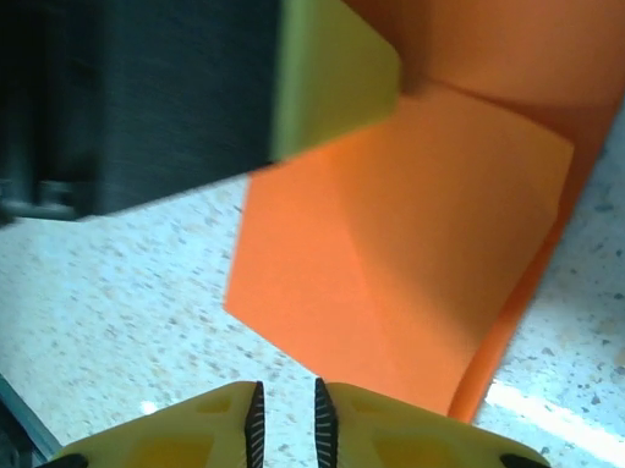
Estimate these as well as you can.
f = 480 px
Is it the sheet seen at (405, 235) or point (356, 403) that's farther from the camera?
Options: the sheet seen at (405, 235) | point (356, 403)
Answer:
the sheet seen at (405, 235)
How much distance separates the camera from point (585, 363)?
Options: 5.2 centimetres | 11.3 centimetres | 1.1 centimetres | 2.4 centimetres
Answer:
11.3 centimetres
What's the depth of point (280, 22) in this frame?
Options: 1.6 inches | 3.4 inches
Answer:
3.4 inches
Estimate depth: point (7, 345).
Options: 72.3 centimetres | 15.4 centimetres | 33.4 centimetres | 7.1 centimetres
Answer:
33.4 centimetres
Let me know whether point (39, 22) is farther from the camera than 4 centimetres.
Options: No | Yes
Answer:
Yes
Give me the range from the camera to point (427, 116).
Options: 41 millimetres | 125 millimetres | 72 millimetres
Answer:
125 millimetres
